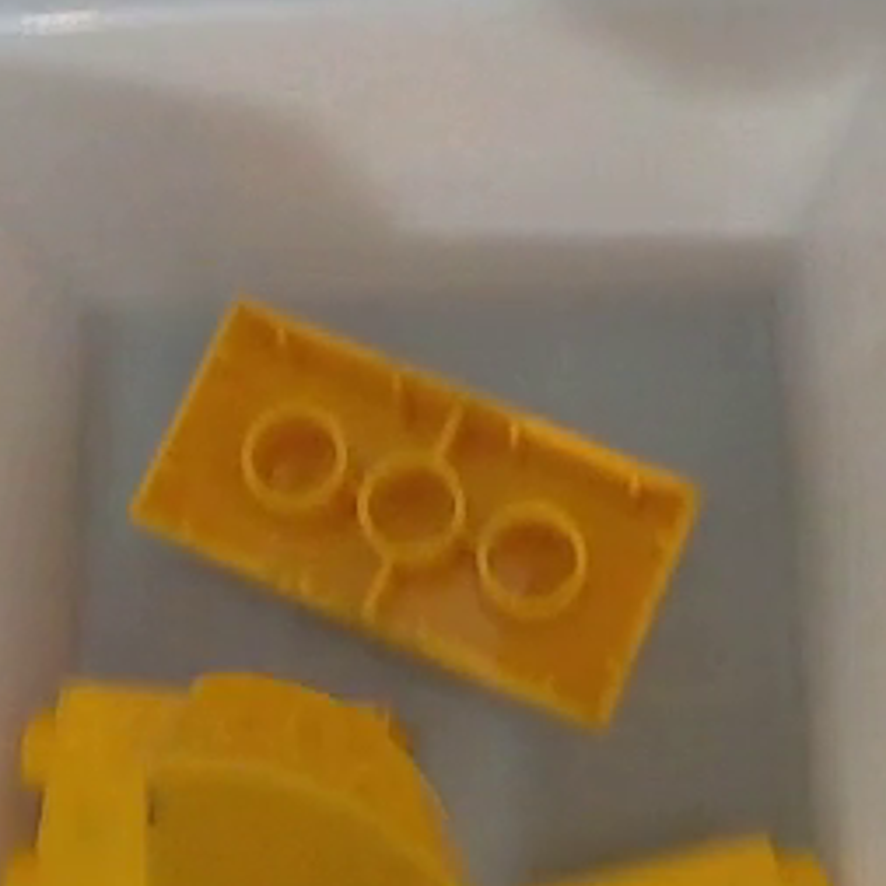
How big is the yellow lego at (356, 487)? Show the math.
True size ≈ 6.3 cm
Edges: (181, 415), (653, 610)
Size in pixels = √((653 − 181)² + (610 − 415)²) = 511 px
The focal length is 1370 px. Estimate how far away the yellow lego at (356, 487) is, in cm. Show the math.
Depth = focal length × true size / size in pixels = 1370 × 6.3 / 511 = 16.9 cm
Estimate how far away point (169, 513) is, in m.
0.169
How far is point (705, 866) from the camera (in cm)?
15.0
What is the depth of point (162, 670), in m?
0.189
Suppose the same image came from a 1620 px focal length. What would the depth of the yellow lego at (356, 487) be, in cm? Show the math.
Depth = focal length × true size / size in pixels = 1620 × 6.3 / 511 = 20.0 cm
